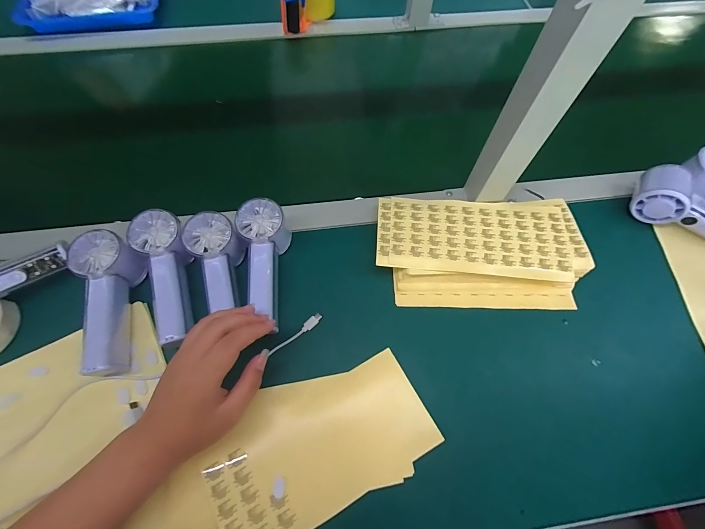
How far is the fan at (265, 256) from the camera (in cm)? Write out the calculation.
Opposite edges: (254, 198), (277, 332)
Physical size ≈ 16.2 cm
Apparent size = sqrt((277 - 254)^2 + (332 - 198)^2) = 136 px
Focal length ≈ 320 px
Depth = focal length * physical size / apparent size = 320 * 16.2 / 136 = 38.1 cm
